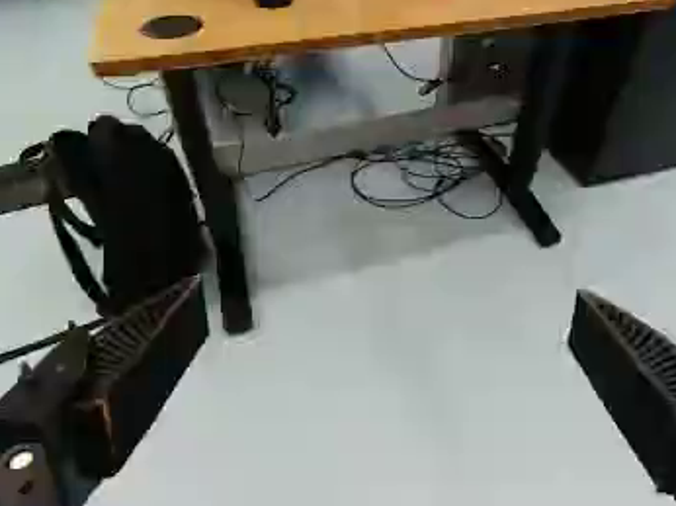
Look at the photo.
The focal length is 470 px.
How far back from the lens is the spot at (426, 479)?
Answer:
approximately 3.1 feet
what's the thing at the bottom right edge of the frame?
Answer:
It's a dark gripper finger with a ribbed inner structure.
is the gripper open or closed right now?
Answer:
Wide open
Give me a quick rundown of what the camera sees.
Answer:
A desk with an orange-brown top and black legs stands on a pale floor, with a black bag to its left and a dark cabinet-like block at the upper right. Loose black cables lie on the floor under the desk. Two dark ribbed gripper fingers stick in from the lower left and right.
